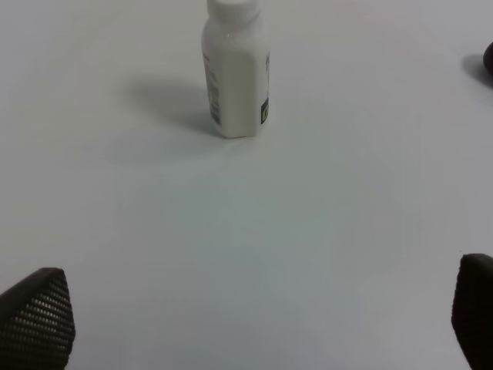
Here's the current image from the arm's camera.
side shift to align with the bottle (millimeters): 11 left
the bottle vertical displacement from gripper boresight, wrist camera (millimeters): 31 up
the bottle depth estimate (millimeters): 357
